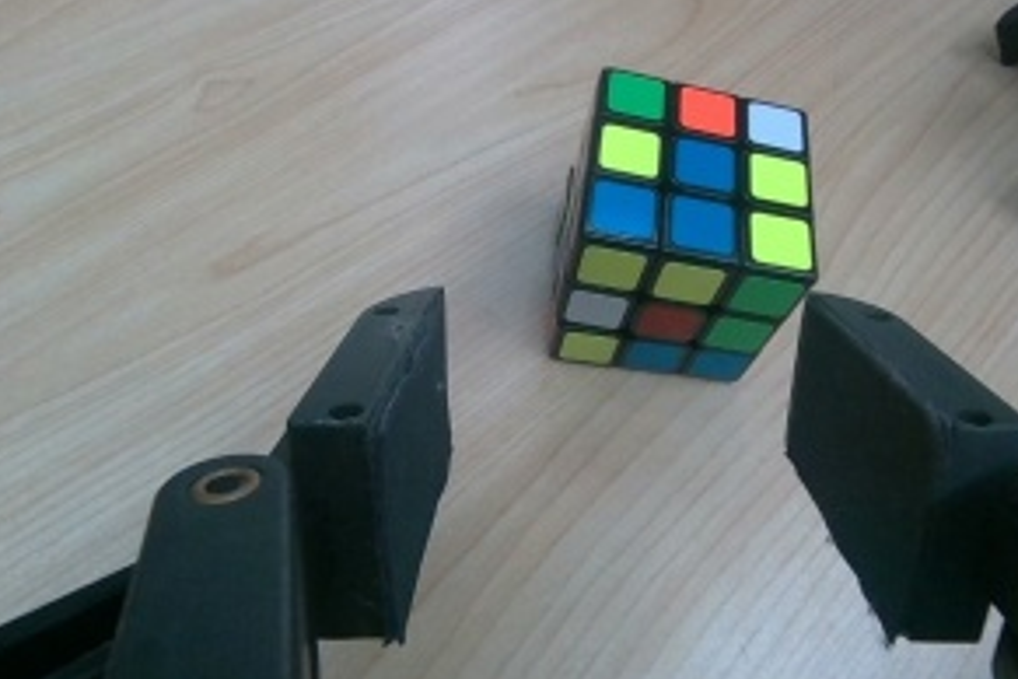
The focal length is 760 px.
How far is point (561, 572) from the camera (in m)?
0.187
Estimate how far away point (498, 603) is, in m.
0.181
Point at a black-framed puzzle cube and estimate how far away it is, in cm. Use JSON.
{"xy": [690, 218], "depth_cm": 17.4}
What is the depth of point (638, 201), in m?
0.174
